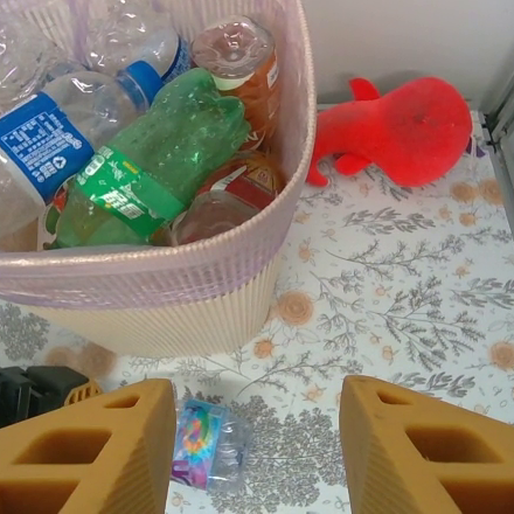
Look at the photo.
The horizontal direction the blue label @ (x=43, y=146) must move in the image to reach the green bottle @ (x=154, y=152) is right.
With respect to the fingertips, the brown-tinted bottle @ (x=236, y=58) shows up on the left side of the frame.
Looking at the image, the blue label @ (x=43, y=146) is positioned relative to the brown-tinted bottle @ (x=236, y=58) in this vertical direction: down.
